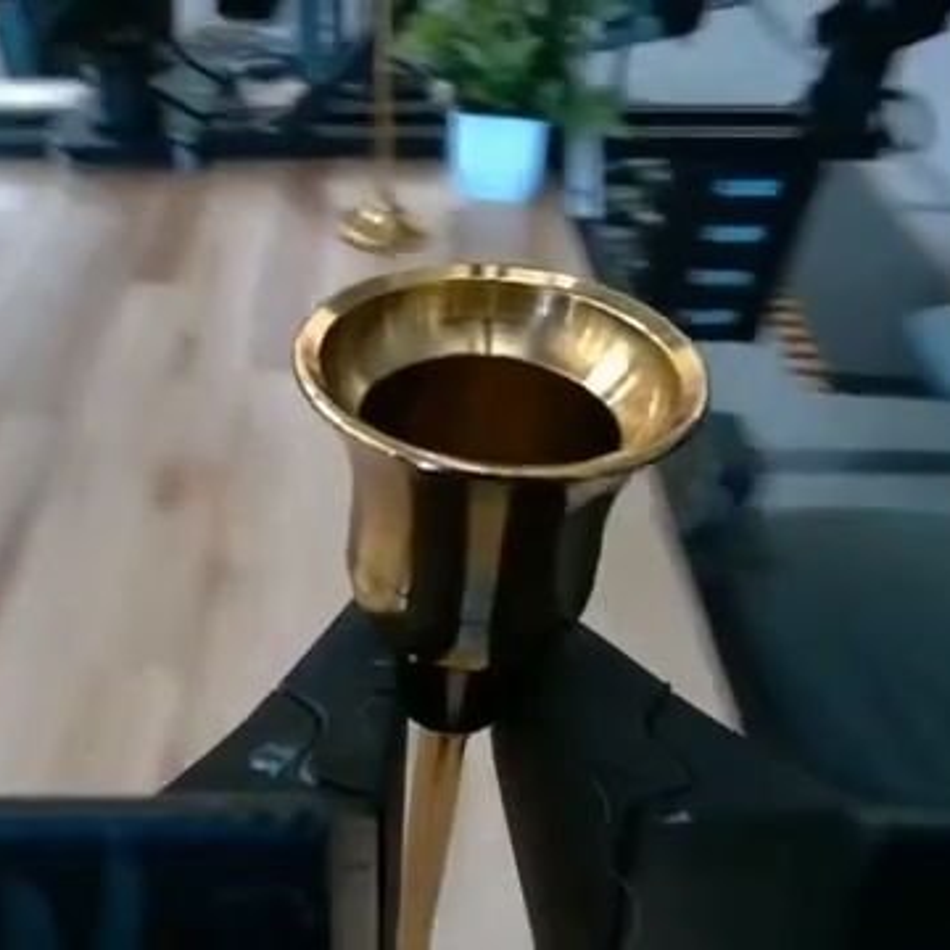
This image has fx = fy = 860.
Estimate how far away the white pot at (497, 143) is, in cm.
65.8
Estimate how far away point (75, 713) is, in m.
0.377
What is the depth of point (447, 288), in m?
0.094
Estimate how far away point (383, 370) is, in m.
0.092
